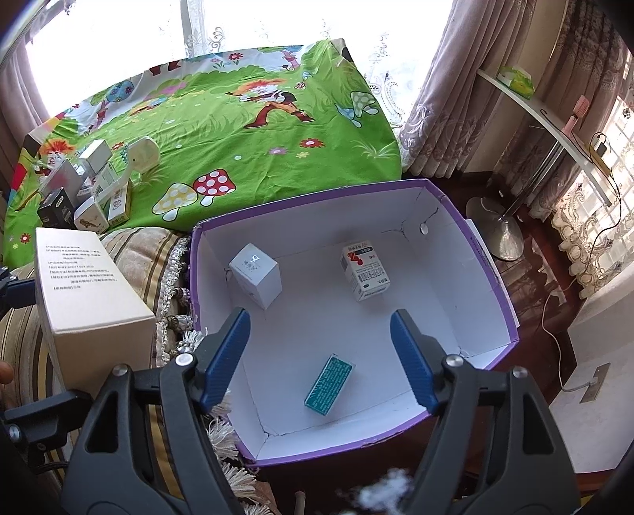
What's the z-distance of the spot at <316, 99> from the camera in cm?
41.2 centimeters

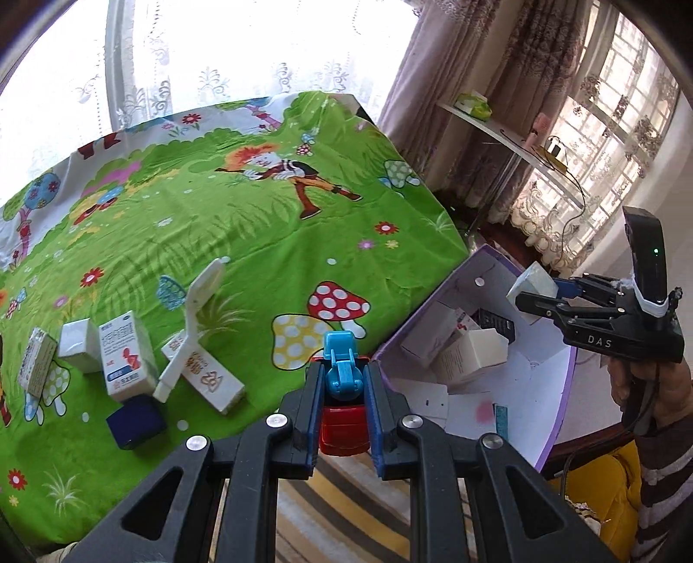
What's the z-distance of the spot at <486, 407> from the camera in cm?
31.1 centimeters

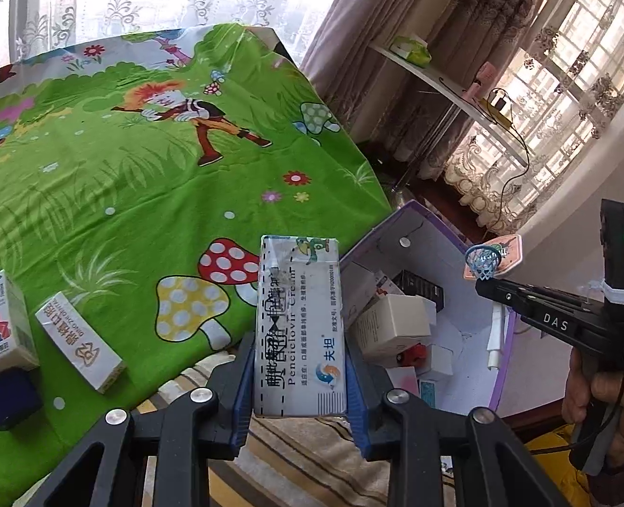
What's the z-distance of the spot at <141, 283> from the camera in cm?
20.7 centimeters

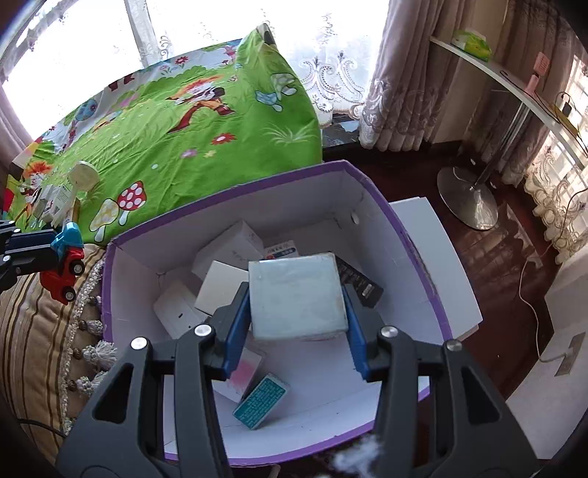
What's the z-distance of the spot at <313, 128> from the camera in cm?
27.8 centimeters

